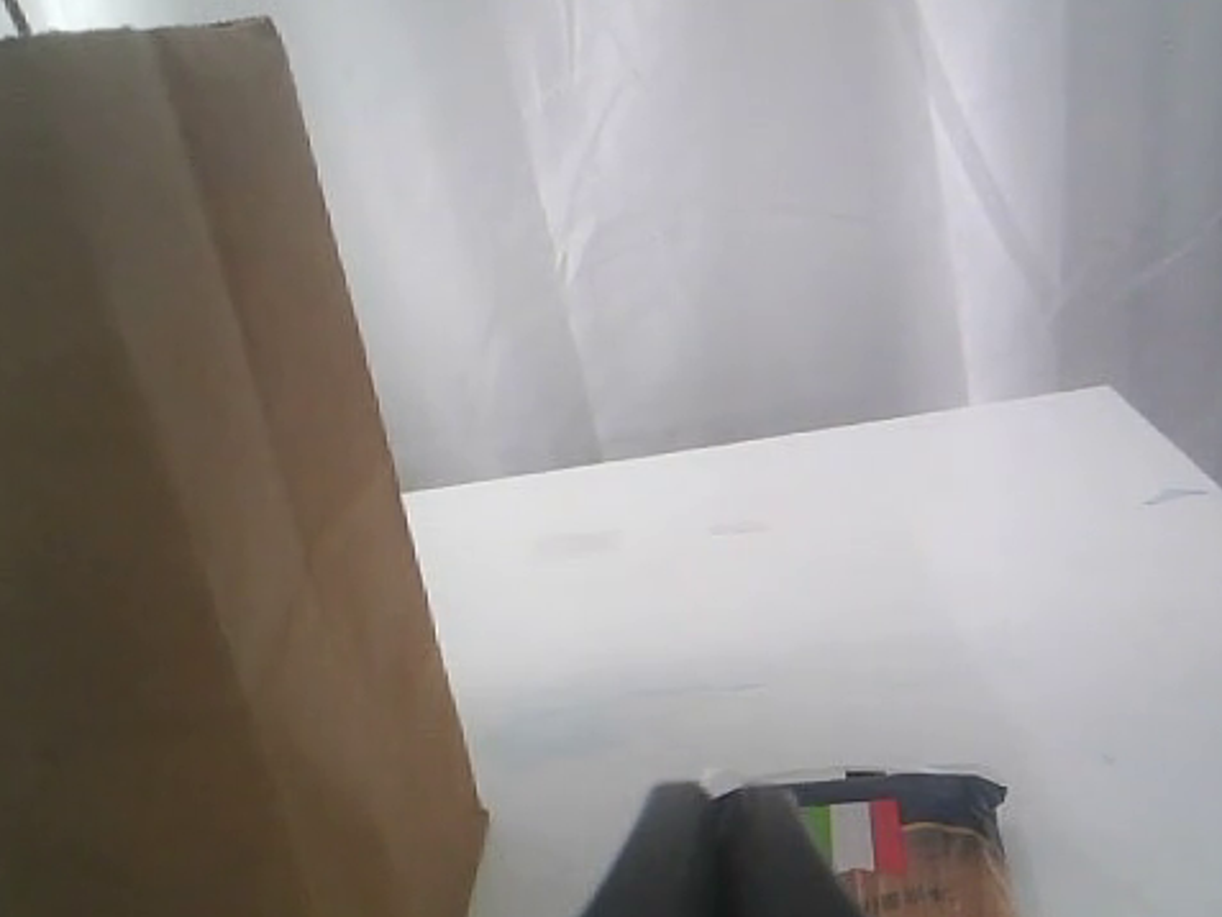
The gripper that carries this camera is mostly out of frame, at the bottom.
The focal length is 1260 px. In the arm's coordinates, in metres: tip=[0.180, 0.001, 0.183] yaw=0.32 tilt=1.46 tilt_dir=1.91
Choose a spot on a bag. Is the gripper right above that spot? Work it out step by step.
Bag: at (185, 820)
Where the gripper would land: below the picture
Offset right in the picture ≈ -0.119 m
Offset up in the picture ≈ 0.118 m
Picture right, in the arm's axes = (cos(yaw), sin(yaw)) = (cos(0.32), sin(0.32)) = (0.949, 0.315)
Picture up, in the arm's axes = (-sin(yaw), cos(yaw)) = (-0.315, 0.949)
Move = offset right × picture right + offset up × picture up = -0.119 × (0.949, 0.315) + 0.118 × (-0.315, 0.949) = (-0.150, 0.074) m
Target = tip + move = (0.180, 0.001) + (-0.150, 0.074) = (0.030, 0.075) m
Distance to move = √((-0.150)² + 0.074²) = 0.167 m
Lined up (within 0.02 m)? 0.167 ≥ 0.02, so no
